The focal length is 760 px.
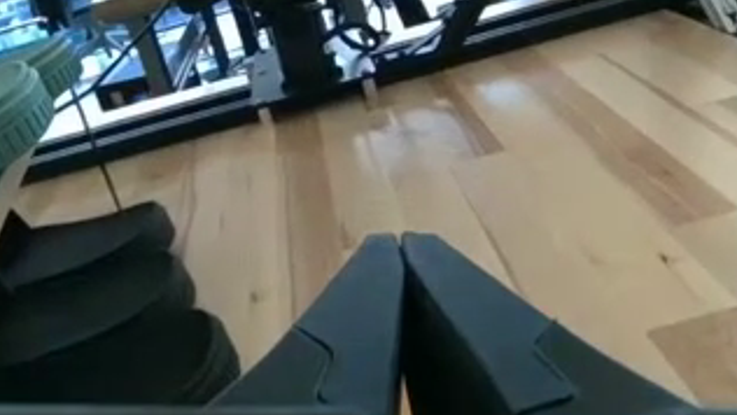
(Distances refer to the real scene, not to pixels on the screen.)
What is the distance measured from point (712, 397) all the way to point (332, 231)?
0.853ft

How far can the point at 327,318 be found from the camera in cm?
7.8

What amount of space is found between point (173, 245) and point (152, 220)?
0.159 feet

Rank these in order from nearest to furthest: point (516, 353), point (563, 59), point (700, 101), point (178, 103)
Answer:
1. point (516, 353)
2. point (700, 101)
3. point (563, 59)
4. point (178, 103)

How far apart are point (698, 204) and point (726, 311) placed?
3.98 inches

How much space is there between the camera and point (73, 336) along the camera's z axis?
0.396 meters

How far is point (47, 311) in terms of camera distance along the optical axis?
1.414 feet

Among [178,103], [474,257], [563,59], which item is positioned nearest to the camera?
[474,257]

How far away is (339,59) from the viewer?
784 mm

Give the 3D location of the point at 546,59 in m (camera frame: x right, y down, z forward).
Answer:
(0.173, -0.144, 0.731)

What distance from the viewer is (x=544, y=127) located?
23.31 inches

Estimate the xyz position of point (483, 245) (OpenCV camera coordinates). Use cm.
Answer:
(6.7, 2.2, 45.0)

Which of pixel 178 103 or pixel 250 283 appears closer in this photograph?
pixel 250 283

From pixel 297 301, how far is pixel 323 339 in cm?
37.4

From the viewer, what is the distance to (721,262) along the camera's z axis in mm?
386

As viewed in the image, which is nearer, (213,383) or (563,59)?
(213,383)

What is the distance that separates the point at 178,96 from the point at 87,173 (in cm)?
17.1

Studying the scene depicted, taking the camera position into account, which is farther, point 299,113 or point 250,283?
point 299,113

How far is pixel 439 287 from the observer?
8.7 cm

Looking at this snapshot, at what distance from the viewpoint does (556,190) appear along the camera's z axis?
49.4 centimetres

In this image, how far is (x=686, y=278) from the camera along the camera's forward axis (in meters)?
0.381

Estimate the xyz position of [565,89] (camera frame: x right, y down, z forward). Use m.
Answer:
(0.168, -0.101, 0.647)

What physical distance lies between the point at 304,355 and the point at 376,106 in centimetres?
66.2
